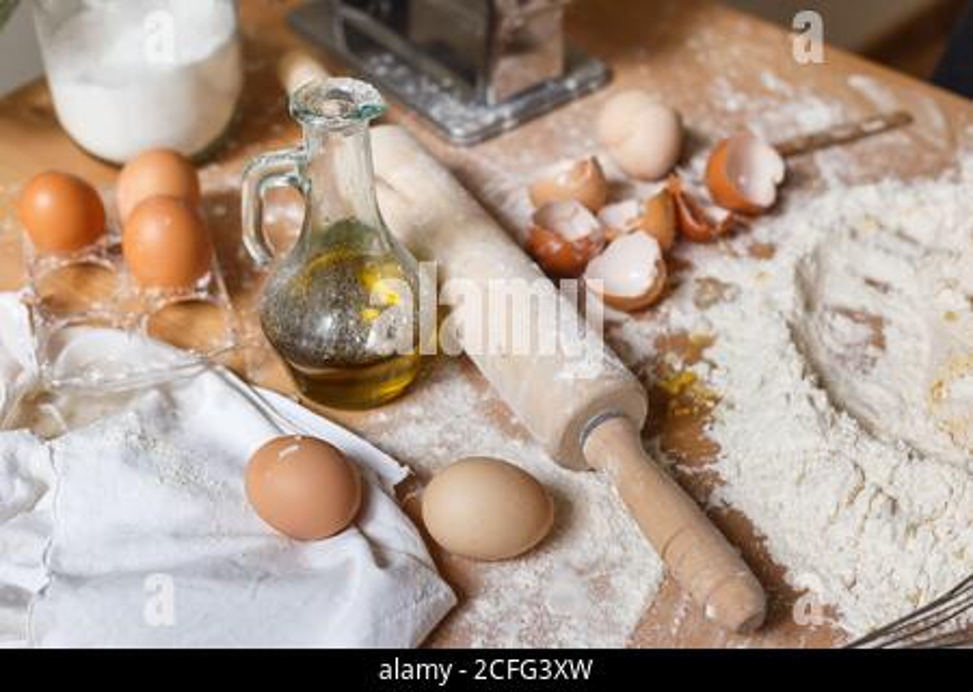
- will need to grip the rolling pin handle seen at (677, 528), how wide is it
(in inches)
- Around 1.0 inches.
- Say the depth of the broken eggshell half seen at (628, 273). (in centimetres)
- Around 92.9 centimetres.
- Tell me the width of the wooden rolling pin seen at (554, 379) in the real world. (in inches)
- Around 2.0 inches.
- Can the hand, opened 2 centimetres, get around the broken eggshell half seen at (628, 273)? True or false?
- False.
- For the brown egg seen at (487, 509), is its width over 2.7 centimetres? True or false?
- True.
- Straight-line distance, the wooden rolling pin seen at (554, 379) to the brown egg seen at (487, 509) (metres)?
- Around 0.080 metres.
